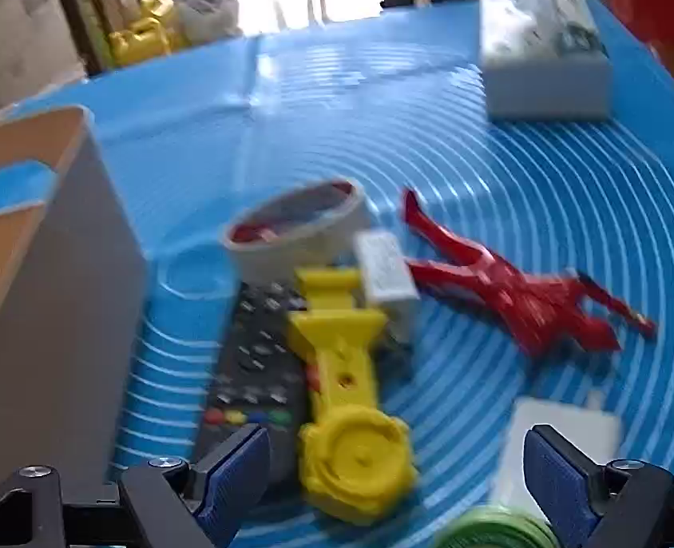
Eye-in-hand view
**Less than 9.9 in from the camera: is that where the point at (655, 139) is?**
No.

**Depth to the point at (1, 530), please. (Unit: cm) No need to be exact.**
8

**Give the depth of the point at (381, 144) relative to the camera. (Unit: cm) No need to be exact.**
40

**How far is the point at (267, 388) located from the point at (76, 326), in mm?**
90

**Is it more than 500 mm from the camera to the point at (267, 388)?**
No.

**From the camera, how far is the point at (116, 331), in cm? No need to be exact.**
29

